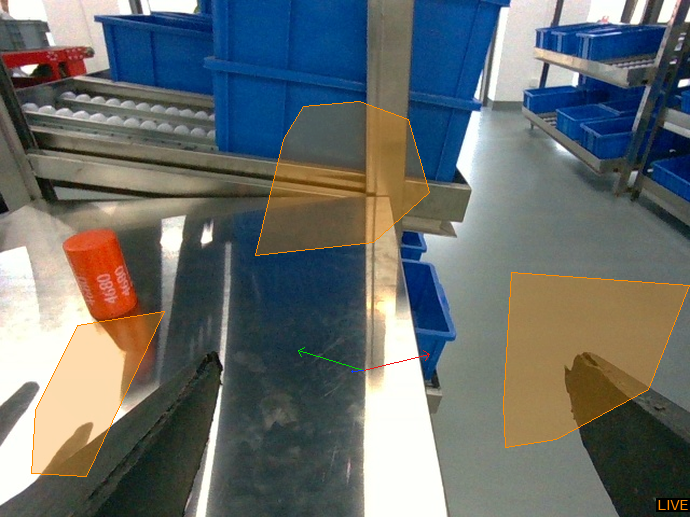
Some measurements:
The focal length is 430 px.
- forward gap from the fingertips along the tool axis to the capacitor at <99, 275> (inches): 11
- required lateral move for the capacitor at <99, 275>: left
